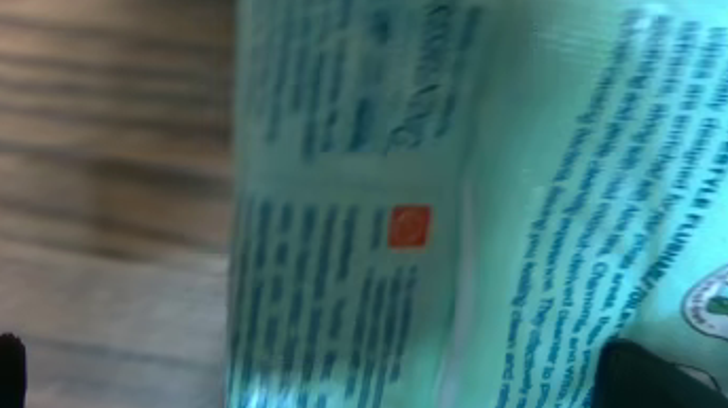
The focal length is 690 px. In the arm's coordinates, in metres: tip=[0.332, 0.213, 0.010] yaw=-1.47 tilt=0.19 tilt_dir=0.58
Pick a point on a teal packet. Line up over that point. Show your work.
Teal packet: at (566, 62)
Going straight down, the gripper lands at: (312, 375)
Offset right in the image ≈ 0.028 m
Offset up in the image ≈ 0.046 m
Image right, in the arm's axes = (cos(yaw), sin(yaw)) = (cos(-1.47), sin(-1.47)) = (0.101, -0.995)
Image up, in the arm's axes = (-sin(yaw), cos(yaw)) = (0.995, 0.101)
Move = offset right * image right + offset up * image up = 0.028 * (0.101, -0.995) + 0.046 * (0.995, 0.101) = (0.049, -0.023) m
Target = tip + move = (0.332, 0.213) + (0.049, -0.023) = (0.381, 0.190) m
Length of the move = sqrt(0.049^2 + (-0.023)^2) = 0.054 m
Lined up before the move (within 0.02 m)? 0.054 >= 0.02, so no
